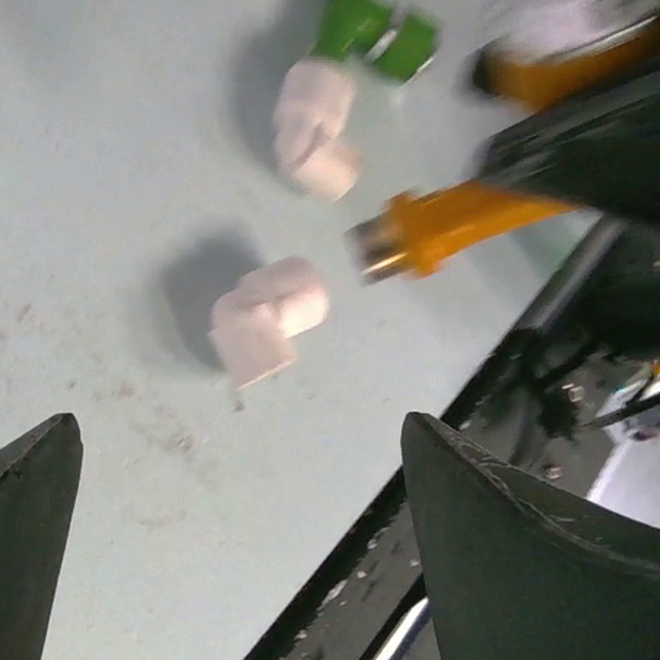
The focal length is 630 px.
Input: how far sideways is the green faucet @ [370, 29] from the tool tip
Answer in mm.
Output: Right by 69 millimetres
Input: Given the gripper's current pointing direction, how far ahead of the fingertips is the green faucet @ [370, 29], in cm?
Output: ~28 centimetres
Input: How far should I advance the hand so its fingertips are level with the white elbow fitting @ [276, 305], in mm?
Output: ~125 millimetres
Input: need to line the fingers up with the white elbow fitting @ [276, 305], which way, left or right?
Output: Right
